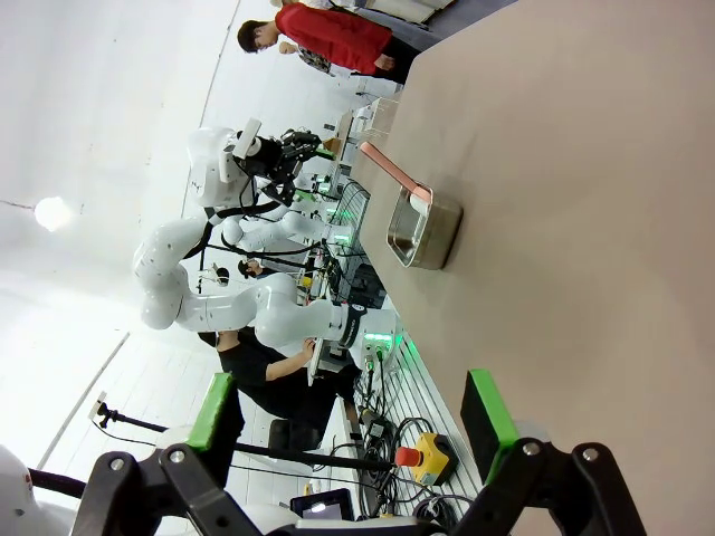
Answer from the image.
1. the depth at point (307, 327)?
110.4 cm
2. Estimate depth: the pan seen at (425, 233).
57.4 cm
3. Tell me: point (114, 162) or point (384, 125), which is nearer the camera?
point (384, 125)
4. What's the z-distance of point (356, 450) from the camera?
114.1 cm
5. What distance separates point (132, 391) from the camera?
305.3 cm
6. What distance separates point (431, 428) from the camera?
82.1 cm
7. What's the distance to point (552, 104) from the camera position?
41.4 cm
